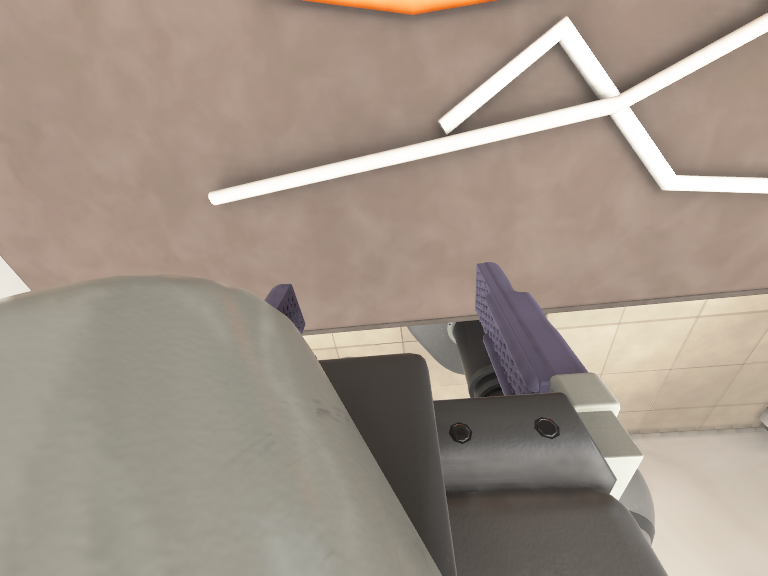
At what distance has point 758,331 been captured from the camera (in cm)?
130.8

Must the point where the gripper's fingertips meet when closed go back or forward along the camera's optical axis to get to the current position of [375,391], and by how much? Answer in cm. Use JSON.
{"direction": "back", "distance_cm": 11.0}

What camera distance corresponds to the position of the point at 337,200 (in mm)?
331

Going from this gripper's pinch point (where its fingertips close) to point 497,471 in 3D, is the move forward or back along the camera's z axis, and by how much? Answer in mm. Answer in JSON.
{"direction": "back", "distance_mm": 102}

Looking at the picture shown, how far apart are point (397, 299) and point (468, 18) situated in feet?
0.951

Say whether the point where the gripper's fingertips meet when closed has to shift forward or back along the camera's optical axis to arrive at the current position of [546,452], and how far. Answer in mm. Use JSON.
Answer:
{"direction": "back", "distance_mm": 101}

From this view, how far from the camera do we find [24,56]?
0.269 metres

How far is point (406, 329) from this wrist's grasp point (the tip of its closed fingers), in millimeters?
1210

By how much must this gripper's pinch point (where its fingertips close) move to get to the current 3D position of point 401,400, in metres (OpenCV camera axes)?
(0.002, 0.013, -0.112)

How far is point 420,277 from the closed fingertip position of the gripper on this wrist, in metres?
0.227

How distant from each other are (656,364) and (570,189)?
1.642 metres

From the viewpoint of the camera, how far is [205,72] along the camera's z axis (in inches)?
10.71

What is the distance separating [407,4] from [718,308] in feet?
5.756

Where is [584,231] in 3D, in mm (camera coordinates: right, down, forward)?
(233, -66, 343)

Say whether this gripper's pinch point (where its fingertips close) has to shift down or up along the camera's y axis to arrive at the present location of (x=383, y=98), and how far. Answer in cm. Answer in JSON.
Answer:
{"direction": "up", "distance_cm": 18.3}

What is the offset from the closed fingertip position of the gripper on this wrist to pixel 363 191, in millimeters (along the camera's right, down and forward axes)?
(-23, -110, 167)

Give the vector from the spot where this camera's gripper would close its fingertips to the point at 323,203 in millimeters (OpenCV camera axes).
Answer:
(-69, -99, 175)

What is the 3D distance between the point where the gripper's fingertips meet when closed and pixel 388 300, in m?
0.242

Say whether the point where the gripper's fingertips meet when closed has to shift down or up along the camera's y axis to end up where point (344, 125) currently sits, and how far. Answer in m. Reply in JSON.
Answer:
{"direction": "up", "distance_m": 0.165}

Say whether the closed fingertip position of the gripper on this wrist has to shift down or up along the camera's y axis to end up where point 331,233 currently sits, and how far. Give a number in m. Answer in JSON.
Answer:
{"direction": "up", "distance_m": 0.069}
